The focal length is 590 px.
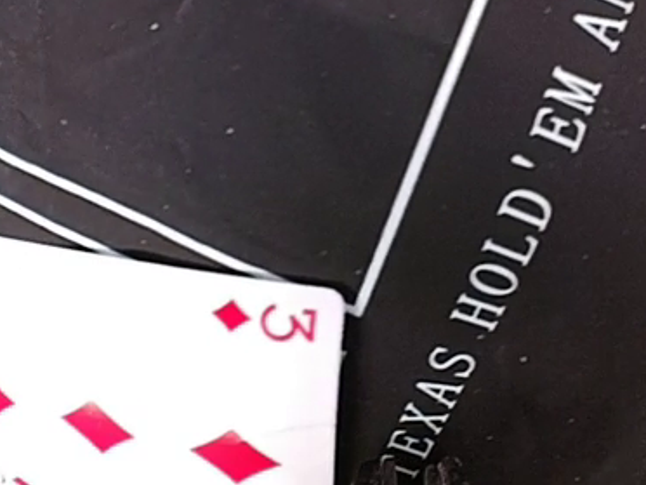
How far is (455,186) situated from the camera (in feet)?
0.26

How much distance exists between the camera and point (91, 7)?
84 mm

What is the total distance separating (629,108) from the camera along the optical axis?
0.07m

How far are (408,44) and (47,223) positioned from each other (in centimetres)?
6.7

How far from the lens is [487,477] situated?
0.09 m

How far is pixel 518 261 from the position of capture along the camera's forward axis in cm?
8.1

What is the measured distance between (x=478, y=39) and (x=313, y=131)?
2.6 cm

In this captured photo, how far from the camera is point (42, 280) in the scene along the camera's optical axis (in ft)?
0.32

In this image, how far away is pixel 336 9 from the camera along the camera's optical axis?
7.7 centimetres

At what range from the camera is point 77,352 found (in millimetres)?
99

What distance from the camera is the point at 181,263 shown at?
3.64 inches

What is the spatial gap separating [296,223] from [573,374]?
0.05m

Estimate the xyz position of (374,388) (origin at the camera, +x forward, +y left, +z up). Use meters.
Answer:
(0.091, -0.008, -0.023)

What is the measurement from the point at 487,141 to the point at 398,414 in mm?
45

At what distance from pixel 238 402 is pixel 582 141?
66 millimetres

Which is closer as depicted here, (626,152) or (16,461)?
(626,152)

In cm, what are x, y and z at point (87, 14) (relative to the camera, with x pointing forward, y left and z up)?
(8.5, 3.8, 3.5)

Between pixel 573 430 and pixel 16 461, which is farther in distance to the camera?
pixel 16 461

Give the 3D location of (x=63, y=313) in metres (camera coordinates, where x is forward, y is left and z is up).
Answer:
(0.098, 0.046, -0.013)

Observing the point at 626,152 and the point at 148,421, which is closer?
the point at 626,152

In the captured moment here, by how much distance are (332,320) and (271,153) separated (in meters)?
0.03
